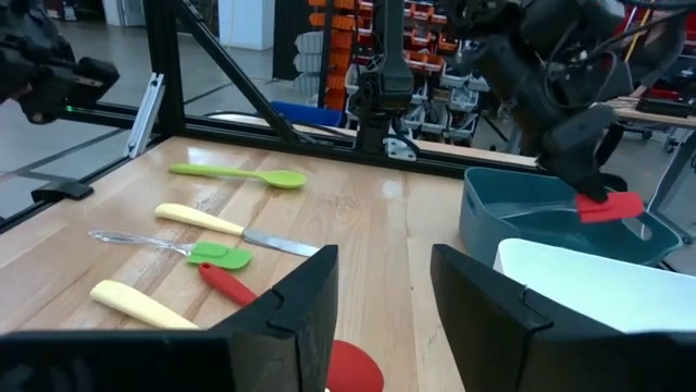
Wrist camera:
### If a push sent the green spatula seen at (223, 256) sliding toward the red spoon seen at (353, 369), which direction would it head from the camera's viewpoint, left or right?
Right

### If the image were spun a whole turn in its own plane, would the green spoon seen at (281, 179) lie to the right or left of the red spatula seen at (622, 207)?
Left

### Which direction, left or right, in the image should the red spatula seen at (622, 207) be carried to place it onto the green spoon seen at (281, 179)?
Left

### If you traced a finger across the picture starting from its left side, would it hit the red spoon seen at (353, 369) after the green spatula seen at (223, 256)?
Yes

